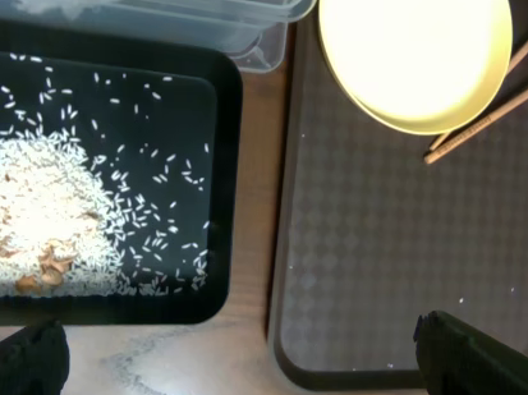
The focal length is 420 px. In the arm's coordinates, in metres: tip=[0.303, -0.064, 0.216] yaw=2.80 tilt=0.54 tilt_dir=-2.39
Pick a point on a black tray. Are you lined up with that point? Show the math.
Black tray: at (193, 118)
Going straight down, the gripper lands at: (157, 239)
Error right in the image ≈ 0.026 m
Error up in the image ≈ 0.092 m
Image right, in the arm's axes = (cos(yaw), sin(yaw)) = (cos(2.80), sin(2.80)) = (-0.942, 0.335)
Image up, in the arm's axes = (-sin(yaw), cos(yaw)) = (-0.335, -0.942)
Move = error right × image right + error up × image up = 0.026 × (-0.942, 0.335) + 0.092 × (-0.335, -0.942) = (-0.055, -0.078) m
Target = tip + move = (0.303, -0.064) + (-0.055, -0.078) = (0.248, -0.142) m
Distance to move = √((-0.055)² + (-0.078)²) = 0.095 m
Lined up (within 0.02 m)? 0.095 ≥ 0.02, so no
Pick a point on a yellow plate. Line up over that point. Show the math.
Yellow plate: at (416, 12)
Going straight down, the gripper lands at: (157, 239)
Error right in the image ≈ 0.219 m
Error up in the image ≈ 0.198 m
Image right, in the arm's axes = (cos(yaw), sin(yaw)) = (cos(2.80), sin(2.80)) = (-0.942, 0.335)
Image up, in the arm's axes = (-sin(yaw), cos(yaw)) = (-0.335, -0.942)
Move = error right × image right + error up × image up = 0.219 × (-0.942, 0.335) + 0.198 × (-0.335, -0.942) = (-0.273, -0.113) m
Target = tip + move = (0.303, -0.064) + (-0.273, -0.113) = (0.030, -0.177) m
Distance to move = √((-0.273)² + (-0.113)²) = 0.295 m
Lined up to begin with (within 0.02 m)? 0.295 ≥ 0.02, so no
